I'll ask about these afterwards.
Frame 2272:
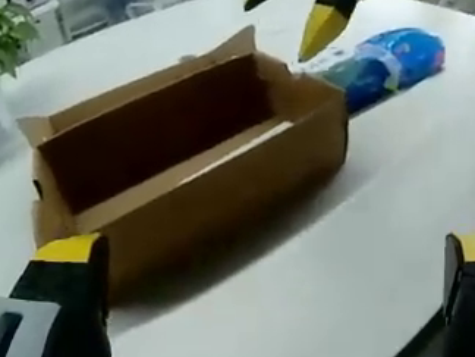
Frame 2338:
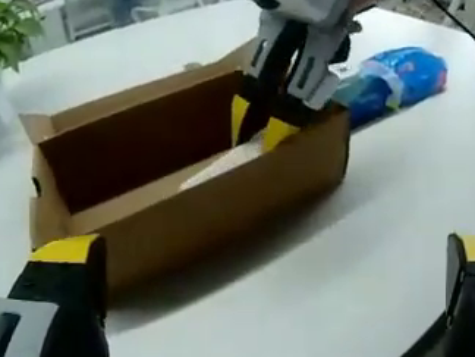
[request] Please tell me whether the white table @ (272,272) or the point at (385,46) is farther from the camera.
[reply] the point at (385,46)
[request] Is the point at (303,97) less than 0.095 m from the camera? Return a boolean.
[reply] false
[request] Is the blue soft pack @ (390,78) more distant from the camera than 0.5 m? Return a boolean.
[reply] false
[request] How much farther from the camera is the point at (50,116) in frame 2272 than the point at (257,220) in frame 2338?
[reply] 0.132 m
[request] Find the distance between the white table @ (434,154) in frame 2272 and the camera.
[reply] 0.300 m
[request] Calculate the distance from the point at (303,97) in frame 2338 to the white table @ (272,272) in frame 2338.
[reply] 0.148 m
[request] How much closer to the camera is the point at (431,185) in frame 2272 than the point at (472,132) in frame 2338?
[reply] 0.066 m
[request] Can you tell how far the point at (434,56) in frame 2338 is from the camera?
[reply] 0.414 m
